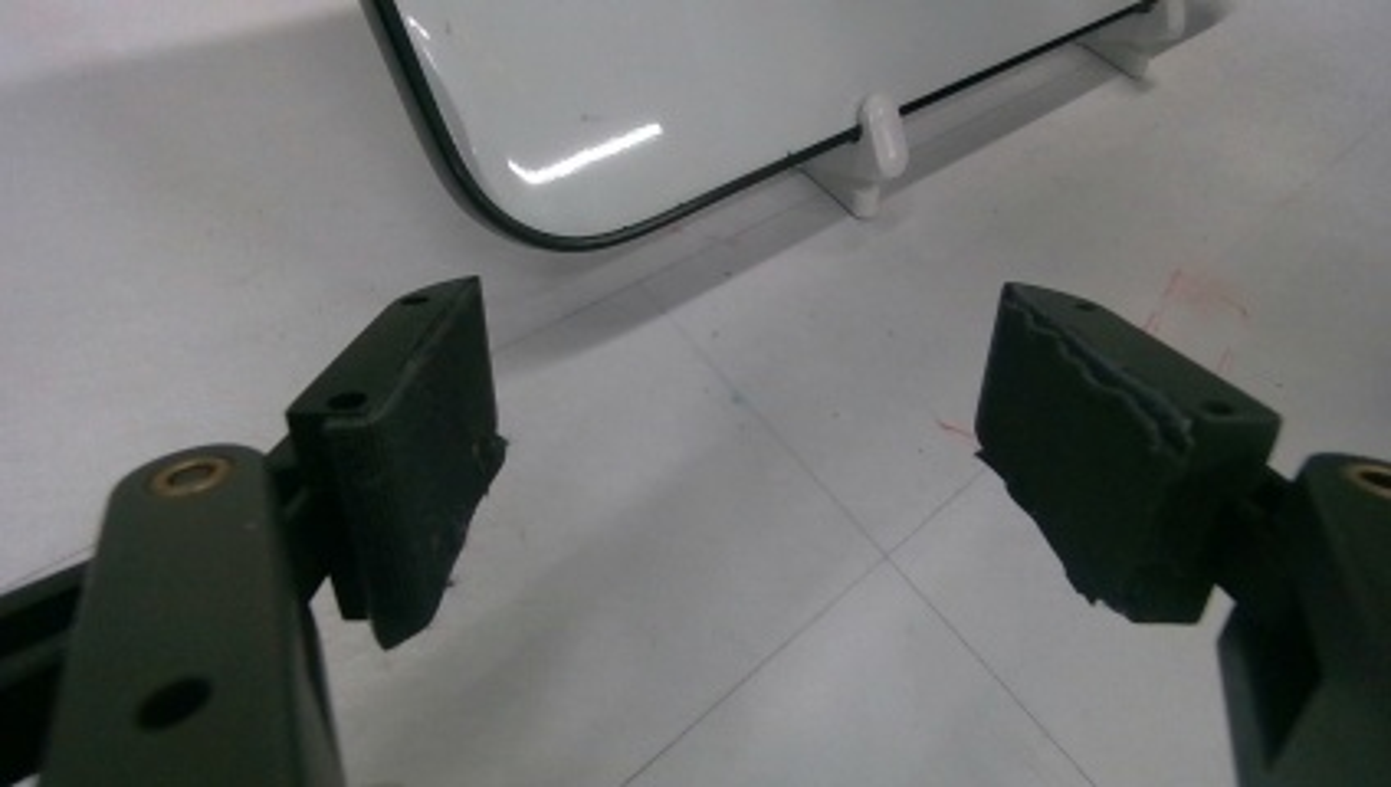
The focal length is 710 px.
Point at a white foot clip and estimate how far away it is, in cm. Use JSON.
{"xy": [867, 162], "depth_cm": 19.8}
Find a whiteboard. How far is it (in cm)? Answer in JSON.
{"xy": [615, 106], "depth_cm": 15.3}
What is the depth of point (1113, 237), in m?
0.23
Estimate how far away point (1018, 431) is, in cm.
9.8
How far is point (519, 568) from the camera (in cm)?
14.2
